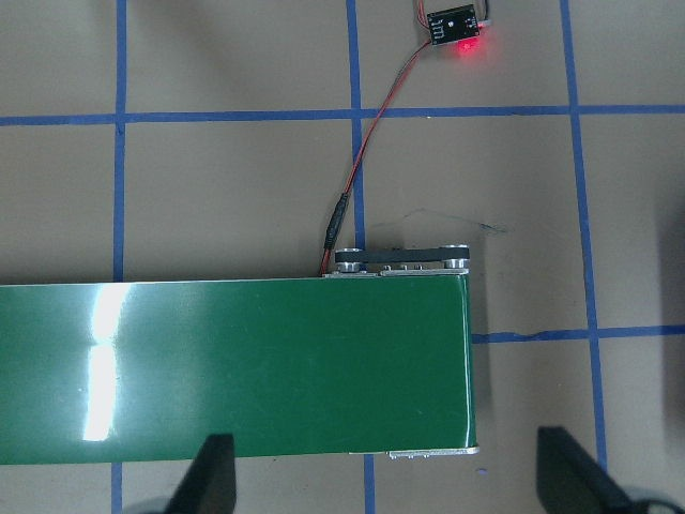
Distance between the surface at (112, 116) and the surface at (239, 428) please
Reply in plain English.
The actual distance between the surface at (112, 116) and the surface at (239, 428) is close to 33.4 cm.

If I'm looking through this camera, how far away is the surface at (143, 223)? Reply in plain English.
The camera's distance to the surface at (143, 223) comes out to 49.4 cm.

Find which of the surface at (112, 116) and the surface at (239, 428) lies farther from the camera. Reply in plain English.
In terms of distance to the camera, between the surface at (112, 116) and the surface at (239, 428) the larger belongs to the surface at (112, 116).

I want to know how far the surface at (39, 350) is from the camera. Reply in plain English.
Measured from the camera, the surface at (39, 350) is 41.7 cm away.

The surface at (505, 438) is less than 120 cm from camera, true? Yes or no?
Yes

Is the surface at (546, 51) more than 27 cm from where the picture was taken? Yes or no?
Yes

